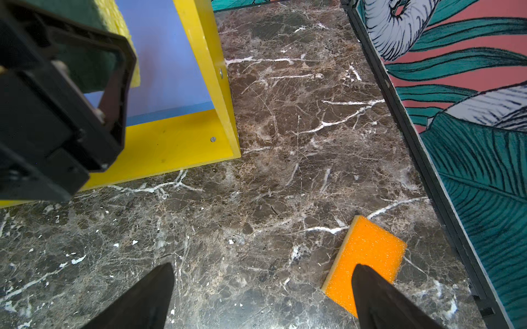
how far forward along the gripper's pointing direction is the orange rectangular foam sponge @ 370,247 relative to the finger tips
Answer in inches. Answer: approximately 4.7 inches
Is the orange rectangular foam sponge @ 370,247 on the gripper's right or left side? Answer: right
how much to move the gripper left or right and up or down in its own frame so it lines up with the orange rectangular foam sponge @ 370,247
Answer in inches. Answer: 6.0 inches right; 4.6 inches down
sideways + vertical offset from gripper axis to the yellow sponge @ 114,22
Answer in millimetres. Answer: 94 millimetres left; 114 millimetres up
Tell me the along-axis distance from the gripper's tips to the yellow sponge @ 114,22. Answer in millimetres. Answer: approximately 87 millimetres
